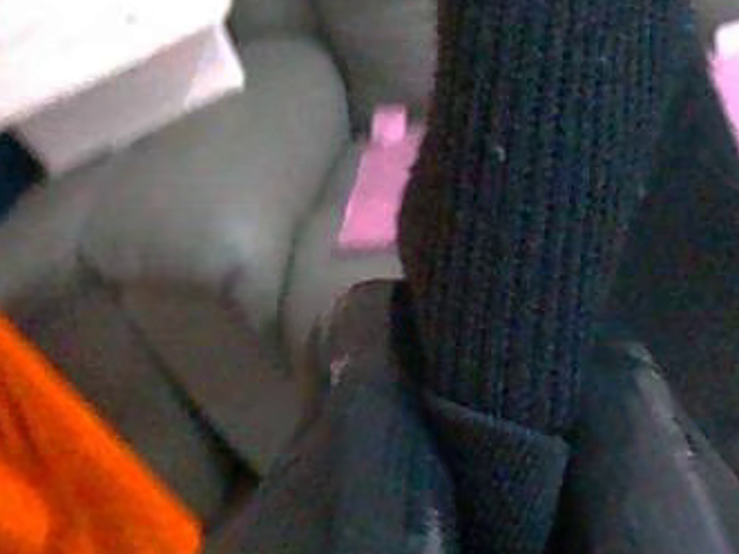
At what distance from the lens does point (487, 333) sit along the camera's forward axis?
2.55 inches

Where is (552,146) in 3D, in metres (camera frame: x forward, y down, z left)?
(0.063, -0.009, -0.013)

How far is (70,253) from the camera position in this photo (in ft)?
3.349

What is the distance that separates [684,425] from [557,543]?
1.4 cm

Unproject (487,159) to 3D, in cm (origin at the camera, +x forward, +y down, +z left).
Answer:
(6.4, -0.8, -0.9)

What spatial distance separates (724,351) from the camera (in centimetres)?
11.7

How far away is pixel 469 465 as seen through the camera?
6.5 centimetres

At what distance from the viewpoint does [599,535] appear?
6.1 centimetres

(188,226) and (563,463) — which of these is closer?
(563,463)

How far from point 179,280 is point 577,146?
945 mm

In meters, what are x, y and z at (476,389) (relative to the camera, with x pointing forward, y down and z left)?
(0.065, 0.008, -0.008)

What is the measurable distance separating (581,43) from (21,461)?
984mm

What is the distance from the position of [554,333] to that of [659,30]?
2.4 cm

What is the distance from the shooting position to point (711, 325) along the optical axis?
115mm

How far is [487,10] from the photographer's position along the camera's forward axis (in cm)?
6.4

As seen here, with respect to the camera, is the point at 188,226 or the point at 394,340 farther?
the point at 188,226

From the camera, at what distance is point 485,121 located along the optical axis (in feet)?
0.211

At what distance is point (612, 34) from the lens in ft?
0.209

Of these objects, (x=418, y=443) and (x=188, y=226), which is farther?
(x=188, y=226)
